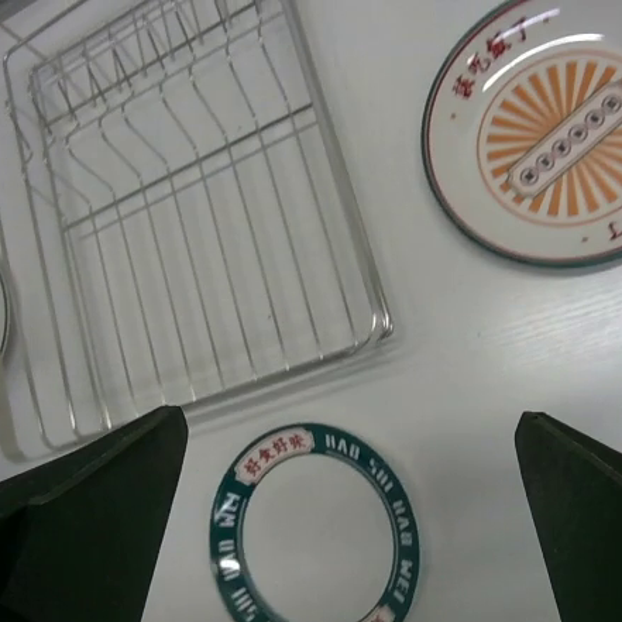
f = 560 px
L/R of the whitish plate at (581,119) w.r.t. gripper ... Right.
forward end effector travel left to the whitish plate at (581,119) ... 0.283 m.
